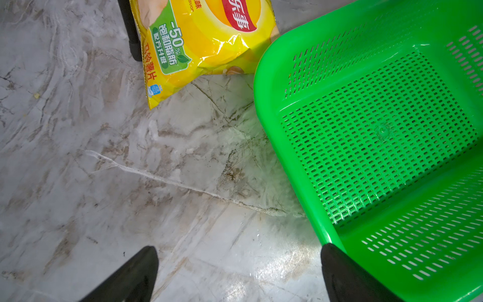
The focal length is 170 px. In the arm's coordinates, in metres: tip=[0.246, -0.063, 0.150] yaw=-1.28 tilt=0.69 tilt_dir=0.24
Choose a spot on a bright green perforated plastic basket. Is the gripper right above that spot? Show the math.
Bright green perforated plastic basket: at (369, 82)
Going straight down, the gripper lands at: (234, 220)
Offset right in the picture ~ 0.210 m
Offset up in the picture ~ 0.191 m
Picture right, in the arm's axes = (cos(yaw), sin(yaw)) = (cos(-1.28), sin(-1.28)) = (0.287, -0.958)
Picture up, in the arm's axes = (-sin(yaw), cos(yaw)) = (0.958, 0.287)
Move = offset right * picture right + offset up * picture up = 0.210 * (0.287, -0.958) + 0.191 * (0.958, 0.287) = (0.243, -0.146) m
New position = tip + move = (0.246, -0.063) + (0.243, -0.146) = (0.489, -0.209) m
Distance to move = sqrt(0.243**2 + (-0.146)**2) = 0.283 m
Lined up (within 0.02 m)? 0.283 >= 0.02, so no
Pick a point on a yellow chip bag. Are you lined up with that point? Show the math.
Yellow chip bag: at (202, 37)
Going straight down, the gripper lands at: (234, 220)
Offset right in the picture ~ -0.037 m
Offset up in the picture ~ 0.189 m
Picture right, in the arm's axes = (cos(yaw), sin(yaw)) = (cos(-1.28), sin(-1.28)) = (0.287, -0.958)
Picture up, in the arm's axes = (-sin(yaw), cos(yaw)) = (0.958, 0.287)
Move = offset right * picture right + offset up * picture up = -0.037 * (0.287, -0.958) + 0.189 * (0.958, 0.287) = (0.170, 0.090) m
New position = tip + move = (0.246, -0.063) + (0.170, 0.090) = (0.416, 0.027) m
Distance to move = sqrt(0.170**2 + 0.090**2) = 0.192 m
Lined up (within 0.02 m)? 0.192 >= 0.02, so no
